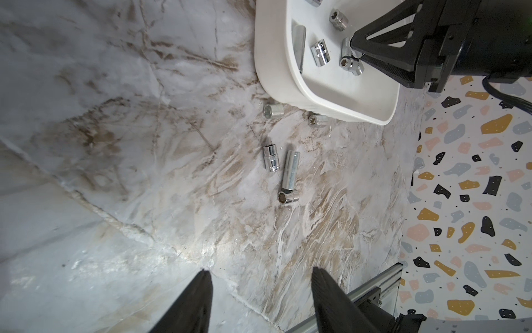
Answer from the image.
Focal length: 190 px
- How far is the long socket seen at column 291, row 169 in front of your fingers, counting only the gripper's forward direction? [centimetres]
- Roughly 15.1cm ahead of the tips.
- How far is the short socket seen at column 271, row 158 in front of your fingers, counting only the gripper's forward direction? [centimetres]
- Roughly 13.7cm ahead of the tips.
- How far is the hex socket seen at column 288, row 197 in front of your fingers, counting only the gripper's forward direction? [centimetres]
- Roughly 15.2cm ahead of the tips.
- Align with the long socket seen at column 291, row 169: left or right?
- My answer: right.
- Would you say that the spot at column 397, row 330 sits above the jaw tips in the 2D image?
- No.
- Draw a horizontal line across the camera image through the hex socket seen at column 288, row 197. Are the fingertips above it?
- No.
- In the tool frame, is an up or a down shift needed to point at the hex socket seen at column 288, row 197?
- The gripper should go down.
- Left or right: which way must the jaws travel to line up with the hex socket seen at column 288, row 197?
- Confirmed: right.
